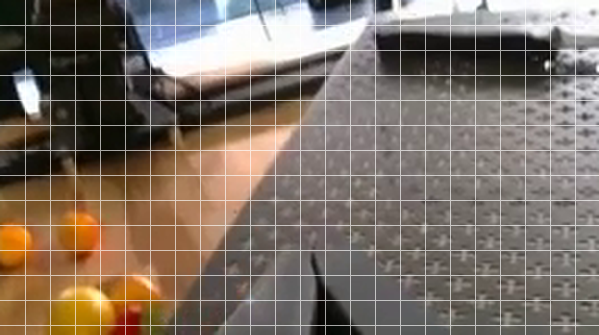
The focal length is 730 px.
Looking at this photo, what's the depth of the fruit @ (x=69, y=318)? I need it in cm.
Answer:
42.9 centimetres.
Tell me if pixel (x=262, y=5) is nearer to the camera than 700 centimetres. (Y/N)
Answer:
Y.
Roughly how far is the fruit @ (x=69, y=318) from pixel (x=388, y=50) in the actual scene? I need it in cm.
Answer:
24.7 centimetres.
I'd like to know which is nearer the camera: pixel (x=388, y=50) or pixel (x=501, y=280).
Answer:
Pixel (x=501, y=280).
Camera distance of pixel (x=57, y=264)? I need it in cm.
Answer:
55.2 centimetres.
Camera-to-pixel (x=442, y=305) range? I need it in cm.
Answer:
22.7 centimetres.
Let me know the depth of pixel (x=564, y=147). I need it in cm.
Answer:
30.0 centimetres.
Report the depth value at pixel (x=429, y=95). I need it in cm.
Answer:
36.5 centimetres.
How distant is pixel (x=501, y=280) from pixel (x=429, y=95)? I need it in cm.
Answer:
15.0 centimetres.
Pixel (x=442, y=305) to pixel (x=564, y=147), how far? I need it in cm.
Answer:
10.8 centimetres.
